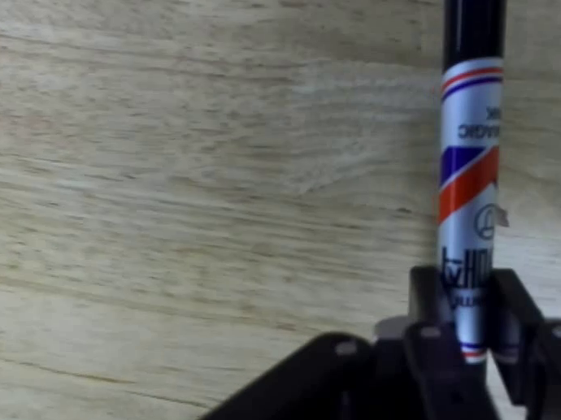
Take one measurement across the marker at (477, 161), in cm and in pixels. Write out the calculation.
Physical span ≈ 1.5 cm
Endpoints: (441, 161), (498, 162)
Span in pixels = √((498 - 441)² + (162 - 161)²) = 57 px
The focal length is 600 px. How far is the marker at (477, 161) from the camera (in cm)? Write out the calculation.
Distance from the camera = focal length · physical span / span in pixels = 600 · 1.5 / 57 = 15.8 cm
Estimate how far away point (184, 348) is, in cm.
25.5
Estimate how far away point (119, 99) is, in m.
0.223
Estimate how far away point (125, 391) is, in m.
0.269
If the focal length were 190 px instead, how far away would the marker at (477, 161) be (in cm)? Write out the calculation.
Distance from the camera = focal length · physical span / span in pixels = 190 · 1.5 / 57 = 5.0 cm
